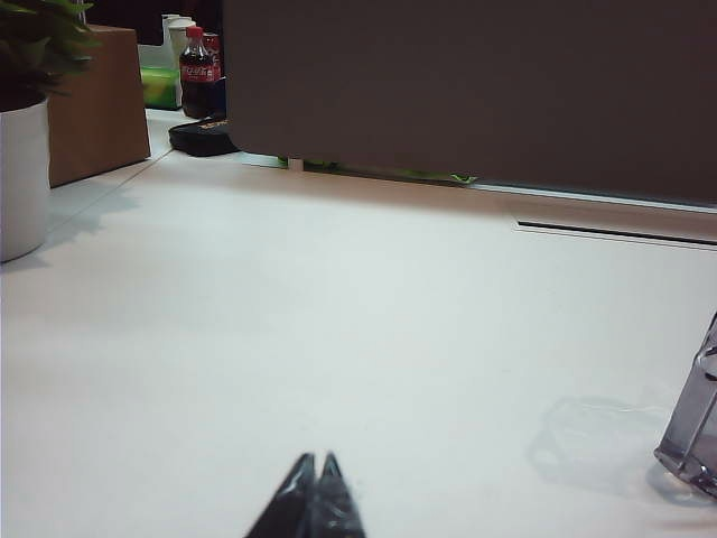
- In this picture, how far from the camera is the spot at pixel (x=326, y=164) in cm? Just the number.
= 80
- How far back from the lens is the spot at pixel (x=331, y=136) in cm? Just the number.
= 75
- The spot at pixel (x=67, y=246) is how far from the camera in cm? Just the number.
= 50
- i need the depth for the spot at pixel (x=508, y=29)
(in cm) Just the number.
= 66
